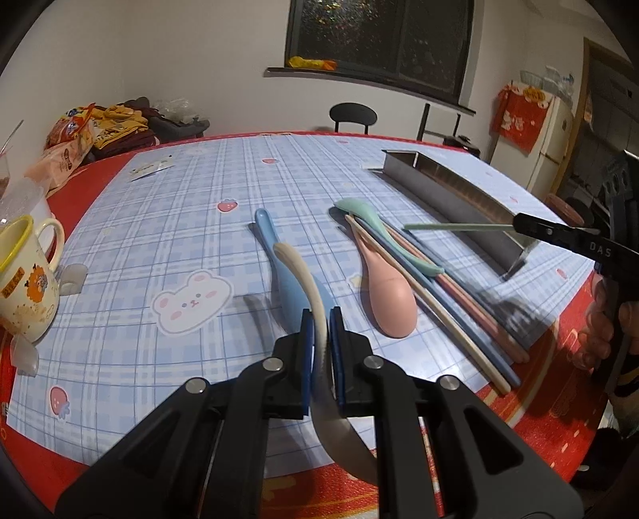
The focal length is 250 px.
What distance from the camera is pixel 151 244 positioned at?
8.35 inches

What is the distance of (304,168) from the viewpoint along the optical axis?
15.13 inches

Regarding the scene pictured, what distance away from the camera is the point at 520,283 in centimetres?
22.6

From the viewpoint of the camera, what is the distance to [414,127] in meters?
1.442

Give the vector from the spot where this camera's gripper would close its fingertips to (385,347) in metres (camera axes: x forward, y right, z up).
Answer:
(0.030, 0.046, -0.029)

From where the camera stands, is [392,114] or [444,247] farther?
[392,114]

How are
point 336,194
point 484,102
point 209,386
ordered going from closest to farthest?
1. point 209,386
2. point 336,194
3. point 484,102

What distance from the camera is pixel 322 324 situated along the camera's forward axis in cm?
11.1

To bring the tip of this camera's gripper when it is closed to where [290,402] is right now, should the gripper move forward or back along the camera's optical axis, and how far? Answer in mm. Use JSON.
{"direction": "back", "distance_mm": 64}

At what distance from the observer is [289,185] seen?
33.2 cm

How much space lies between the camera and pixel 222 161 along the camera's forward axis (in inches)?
15.30

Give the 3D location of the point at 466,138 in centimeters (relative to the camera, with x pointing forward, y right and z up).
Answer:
(127.0, 96.2, 77.1)

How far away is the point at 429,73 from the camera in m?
1.305

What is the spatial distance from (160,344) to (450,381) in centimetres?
17.2

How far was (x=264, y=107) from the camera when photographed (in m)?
1.106

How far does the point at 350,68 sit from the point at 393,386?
1.622 metres

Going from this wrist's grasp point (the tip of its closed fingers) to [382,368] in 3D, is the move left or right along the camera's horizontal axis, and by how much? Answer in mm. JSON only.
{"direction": "right", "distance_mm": 22}

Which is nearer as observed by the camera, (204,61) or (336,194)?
(336,194)

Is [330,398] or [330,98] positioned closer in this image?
[330,398]

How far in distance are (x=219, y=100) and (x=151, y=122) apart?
0.438 metres

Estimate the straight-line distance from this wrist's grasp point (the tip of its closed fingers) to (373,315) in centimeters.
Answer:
6.6

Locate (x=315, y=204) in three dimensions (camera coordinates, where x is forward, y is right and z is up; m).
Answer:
(0.297, -0.005, 0.063)

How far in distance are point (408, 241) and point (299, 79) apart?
48.64 inches

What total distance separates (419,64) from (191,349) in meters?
1.970

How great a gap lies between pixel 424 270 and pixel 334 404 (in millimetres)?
160

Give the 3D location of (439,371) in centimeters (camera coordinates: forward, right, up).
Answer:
(14.6, 8.5, -8.2)

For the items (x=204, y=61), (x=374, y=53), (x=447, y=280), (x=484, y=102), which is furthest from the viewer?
(x=484, y=102)
